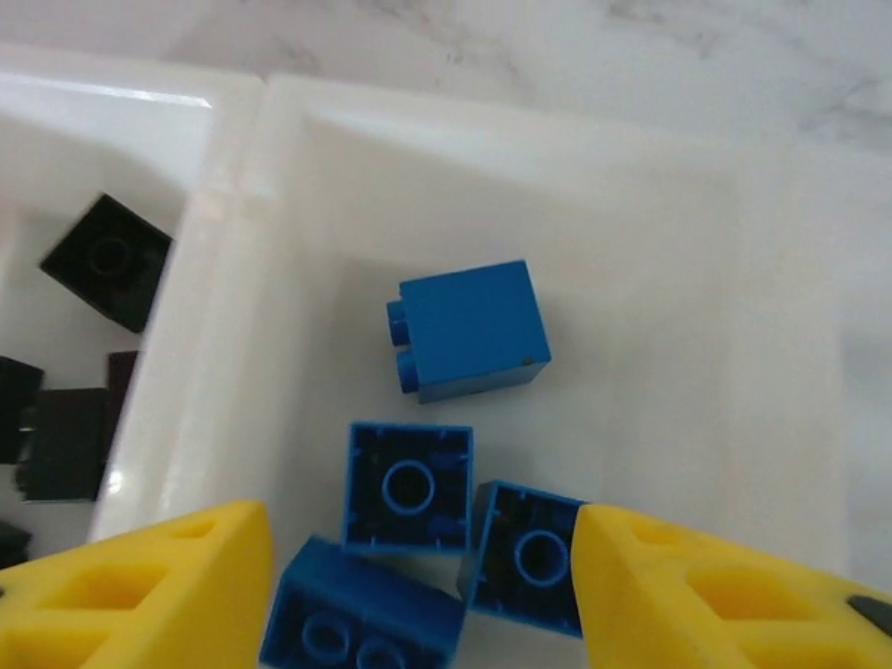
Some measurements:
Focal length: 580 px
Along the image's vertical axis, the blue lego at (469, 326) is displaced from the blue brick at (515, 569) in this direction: up.
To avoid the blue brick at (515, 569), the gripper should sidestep left.
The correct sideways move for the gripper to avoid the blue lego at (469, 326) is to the left.
